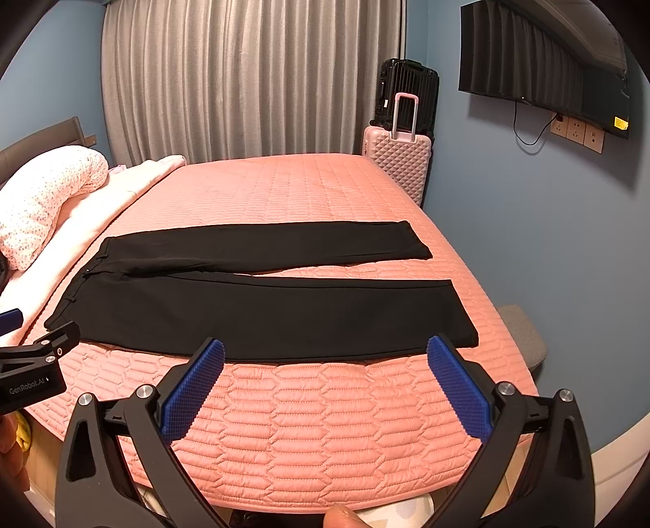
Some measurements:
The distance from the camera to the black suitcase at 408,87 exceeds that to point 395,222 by 52.2 centimeters.
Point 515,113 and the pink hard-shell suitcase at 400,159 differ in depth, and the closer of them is point 515,113.
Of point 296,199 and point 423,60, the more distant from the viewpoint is point 423,60.
